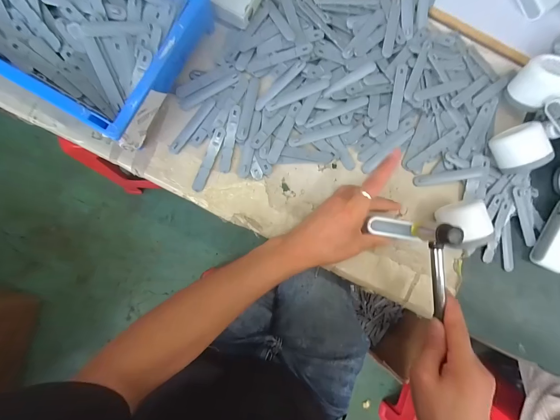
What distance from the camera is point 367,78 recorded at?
369mm

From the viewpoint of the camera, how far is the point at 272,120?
0.370 meters

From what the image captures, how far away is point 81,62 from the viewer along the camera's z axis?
29.1 centimetres

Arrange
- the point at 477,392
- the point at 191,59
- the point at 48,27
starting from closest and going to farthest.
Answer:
the point at 477,392, the point at 48,27, the point at 191,59

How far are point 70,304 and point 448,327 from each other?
1202 mm

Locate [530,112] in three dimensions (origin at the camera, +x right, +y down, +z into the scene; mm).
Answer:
(383, -150, 401)

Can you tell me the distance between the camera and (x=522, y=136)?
1.182ft

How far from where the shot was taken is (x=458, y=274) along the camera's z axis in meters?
0.376

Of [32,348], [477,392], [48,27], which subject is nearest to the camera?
[477,392]

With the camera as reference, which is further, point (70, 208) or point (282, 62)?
point (70, 208)

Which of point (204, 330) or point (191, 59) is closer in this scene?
point (204, 330)

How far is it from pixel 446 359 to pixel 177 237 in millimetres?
967

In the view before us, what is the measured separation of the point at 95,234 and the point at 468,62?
1.199 m

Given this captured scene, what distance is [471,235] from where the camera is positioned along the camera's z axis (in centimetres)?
34.1

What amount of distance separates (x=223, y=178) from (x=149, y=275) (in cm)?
84.6

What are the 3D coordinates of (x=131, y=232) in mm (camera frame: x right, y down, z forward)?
(-579, 89, 1022)

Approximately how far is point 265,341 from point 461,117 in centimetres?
47.7

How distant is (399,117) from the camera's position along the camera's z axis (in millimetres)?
374

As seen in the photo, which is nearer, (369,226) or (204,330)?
(204,330)

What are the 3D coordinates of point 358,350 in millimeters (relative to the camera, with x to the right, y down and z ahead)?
(138, 247, 461)

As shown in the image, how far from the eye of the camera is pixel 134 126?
11.97 inches

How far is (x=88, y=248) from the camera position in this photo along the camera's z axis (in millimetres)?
1001

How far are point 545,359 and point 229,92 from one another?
23.46 inches
